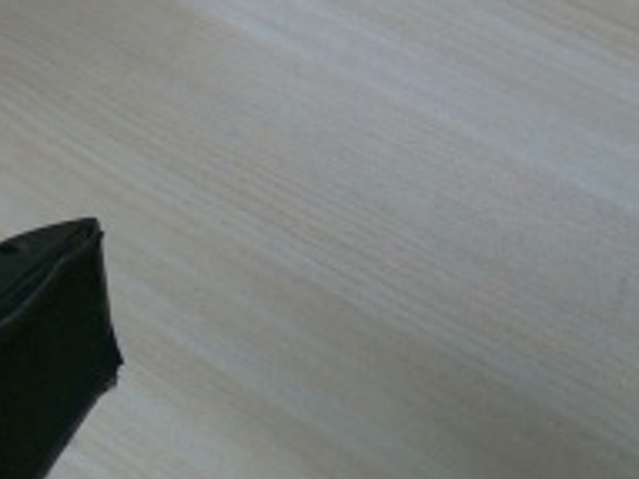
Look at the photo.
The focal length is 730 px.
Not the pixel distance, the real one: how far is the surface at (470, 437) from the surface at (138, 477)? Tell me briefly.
approx 3.0 inches
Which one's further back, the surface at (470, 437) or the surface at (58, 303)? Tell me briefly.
The surface at (470, 437).
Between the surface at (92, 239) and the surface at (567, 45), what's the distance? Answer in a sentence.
It's about 5.6 inches.
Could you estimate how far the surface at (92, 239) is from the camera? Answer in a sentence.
The camera is 3.5 inches from the surface at (92, 239).
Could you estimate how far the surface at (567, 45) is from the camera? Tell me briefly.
About 7.3 inches from the camera.
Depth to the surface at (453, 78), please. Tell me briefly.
7.4 inches.
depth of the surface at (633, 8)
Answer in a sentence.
It's about 7.3 inches away.
